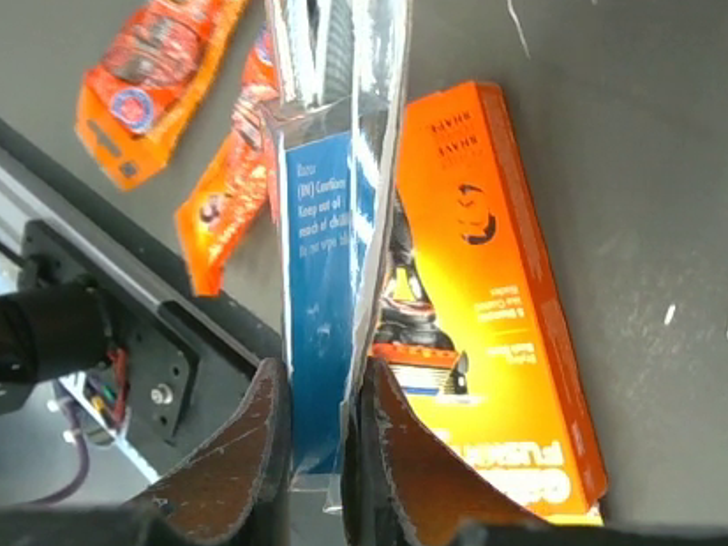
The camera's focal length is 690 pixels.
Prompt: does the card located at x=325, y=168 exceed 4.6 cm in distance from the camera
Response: yes

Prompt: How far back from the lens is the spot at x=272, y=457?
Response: 9.1 cm

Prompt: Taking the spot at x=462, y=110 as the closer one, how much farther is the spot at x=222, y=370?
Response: 14.6 cm

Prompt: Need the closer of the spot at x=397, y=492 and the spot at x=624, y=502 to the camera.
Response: the spot at x=397, y=492

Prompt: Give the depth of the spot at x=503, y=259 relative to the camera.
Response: 27.4 cm

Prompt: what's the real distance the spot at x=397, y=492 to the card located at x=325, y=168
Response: 5.5 cm

